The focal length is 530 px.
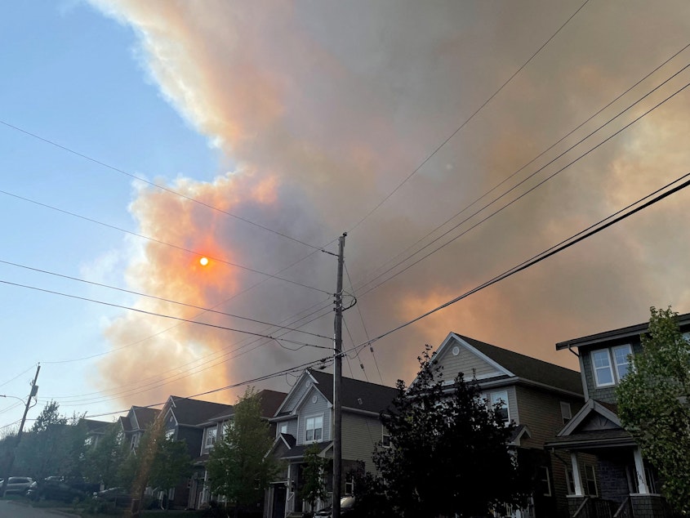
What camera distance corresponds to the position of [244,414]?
35.1 metres

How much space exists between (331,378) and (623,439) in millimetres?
26577

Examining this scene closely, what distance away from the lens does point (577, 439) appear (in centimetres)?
2166

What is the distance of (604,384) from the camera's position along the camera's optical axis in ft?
80.5

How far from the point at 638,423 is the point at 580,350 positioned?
32.3ft

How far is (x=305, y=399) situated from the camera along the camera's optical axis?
137 ft

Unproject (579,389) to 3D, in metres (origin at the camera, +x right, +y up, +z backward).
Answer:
(14.50, -8.06, -32.69)

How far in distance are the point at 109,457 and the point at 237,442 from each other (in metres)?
25.7

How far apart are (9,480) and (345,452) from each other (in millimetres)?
44511

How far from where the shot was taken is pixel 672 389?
15875 mm

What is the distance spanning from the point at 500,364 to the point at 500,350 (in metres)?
3.85

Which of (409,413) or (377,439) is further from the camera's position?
(377,439)

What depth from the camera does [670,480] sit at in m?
15.1

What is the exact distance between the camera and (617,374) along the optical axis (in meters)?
24.2

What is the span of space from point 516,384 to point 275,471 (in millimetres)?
16990

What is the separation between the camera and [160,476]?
41.1m

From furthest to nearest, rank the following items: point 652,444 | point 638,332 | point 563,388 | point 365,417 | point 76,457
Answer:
point 76,457
point 365,417
point 563,388
point 638,332
point 652,444

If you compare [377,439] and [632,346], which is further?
[377,439]

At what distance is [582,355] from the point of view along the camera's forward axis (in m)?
25.8

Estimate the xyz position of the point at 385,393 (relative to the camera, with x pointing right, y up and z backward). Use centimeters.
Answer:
(347, -1141, -4484)

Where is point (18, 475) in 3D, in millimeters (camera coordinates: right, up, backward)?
(-46538, -30773, -75250)

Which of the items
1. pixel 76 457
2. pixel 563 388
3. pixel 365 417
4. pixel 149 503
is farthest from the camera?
pixel 76 457

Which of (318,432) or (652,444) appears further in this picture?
(318,432)
